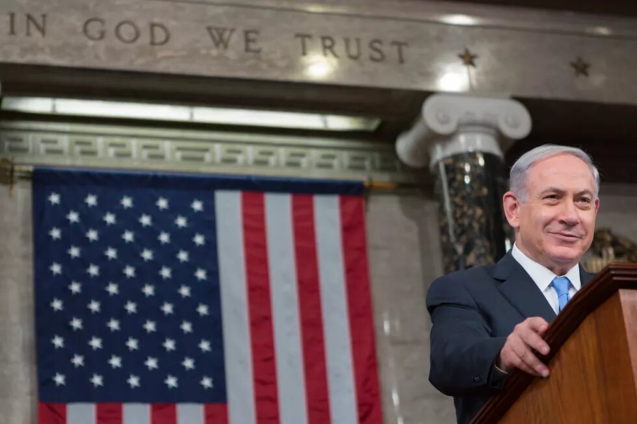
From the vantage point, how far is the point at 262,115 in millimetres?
16072

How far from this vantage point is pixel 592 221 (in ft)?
19.4

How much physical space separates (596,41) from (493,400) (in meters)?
11.7

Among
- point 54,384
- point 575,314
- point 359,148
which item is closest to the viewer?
point 575,314

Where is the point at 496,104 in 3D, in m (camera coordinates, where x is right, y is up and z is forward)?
(1.35, 0.81, 15.37)

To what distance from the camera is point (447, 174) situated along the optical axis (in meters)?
15.1

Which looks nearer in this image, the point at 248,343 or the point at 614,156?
the point at 248,343

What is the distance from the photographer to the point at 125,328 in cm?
1447

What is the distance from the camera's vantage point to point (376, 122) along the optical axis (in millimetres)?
16402

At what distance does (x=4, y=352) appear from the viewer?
14130 millimetres

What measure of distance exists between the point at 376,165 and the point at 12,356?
384cm

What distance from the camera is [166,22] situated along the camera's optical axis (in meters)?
14.5

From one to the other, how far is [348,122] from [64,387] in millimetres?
3774

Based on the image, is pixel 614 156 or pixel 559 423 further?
pixel 614 156

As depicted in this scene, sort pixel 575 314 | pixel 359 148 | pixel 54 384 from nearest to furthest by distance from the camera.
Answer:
pixel 575 314, pixel 54 384, pixel 359 148

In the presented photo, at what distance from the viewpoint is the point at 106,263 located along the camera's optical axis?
14708mm

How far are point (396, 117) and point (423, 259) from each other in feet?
4.02

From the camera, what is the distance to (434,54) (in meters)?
15.5

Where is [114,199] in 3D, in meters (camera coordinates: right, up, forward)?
(-1.51, 0.09, 15.00)

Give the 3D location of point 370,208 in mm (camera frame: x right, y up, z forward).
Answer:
(421, 26, 16333)

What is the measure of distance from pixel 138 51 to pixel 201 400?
98.7 inches

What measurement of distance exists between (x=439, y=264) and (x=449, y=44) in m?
1.82

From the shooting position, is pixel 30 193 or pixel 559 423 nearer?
pixel 559 423
